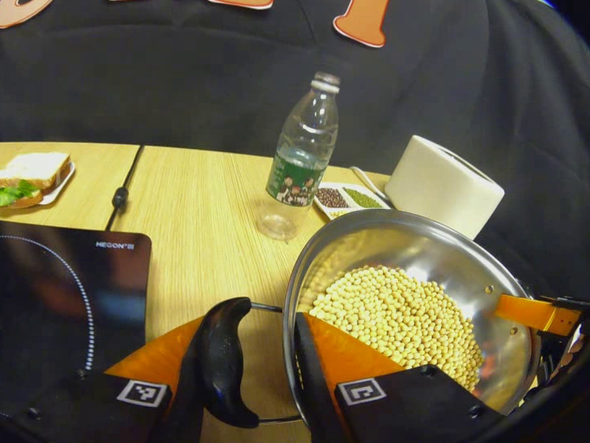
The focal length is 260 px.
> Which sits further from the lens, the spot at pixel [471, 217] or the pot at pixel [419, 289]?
spot at pixel [471, 217]
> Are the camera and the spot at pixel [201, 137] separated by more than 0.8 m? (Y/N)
N
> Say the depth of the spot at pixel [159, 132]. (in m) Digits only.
0.483
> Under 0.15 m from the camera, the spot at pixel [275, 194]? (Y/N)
N
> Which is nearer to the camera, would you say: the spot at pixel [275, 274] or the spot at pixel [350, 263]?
spot at pixel [350, 263]
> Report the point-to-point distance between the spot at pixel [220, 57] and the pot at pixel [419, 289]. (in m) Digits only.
0.557
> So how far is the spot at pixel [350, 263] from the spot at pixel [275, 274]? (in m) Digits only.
0.084
